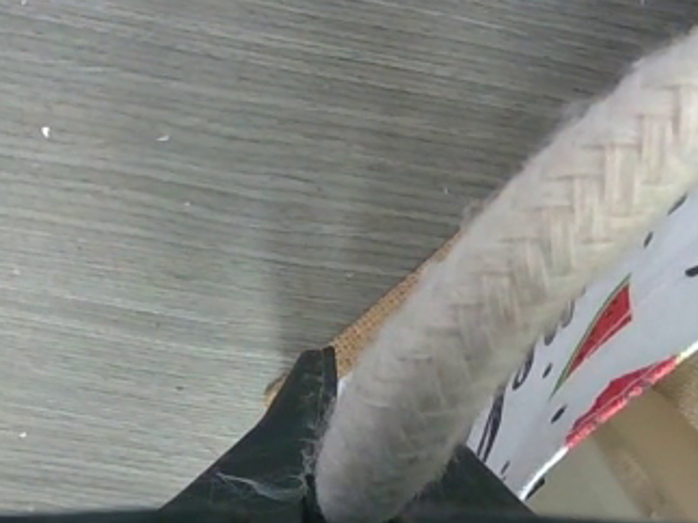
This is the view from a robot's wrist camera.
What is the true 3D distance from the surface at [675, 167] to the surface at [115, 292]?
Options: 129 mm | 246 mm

246 mm

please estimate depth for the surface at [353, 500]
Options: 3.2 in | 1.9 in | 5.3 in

3.2 in

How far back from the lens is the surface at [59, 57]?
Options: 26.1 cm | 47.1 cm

26.1 cm

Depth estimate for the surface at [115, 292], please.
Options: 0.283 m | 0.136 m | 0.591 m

0.283 m

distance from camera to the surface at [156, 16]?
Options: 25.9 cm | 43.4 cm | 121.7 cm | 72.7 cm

25.9 cm

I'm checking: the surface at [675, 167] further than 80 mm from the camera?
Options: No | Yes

No

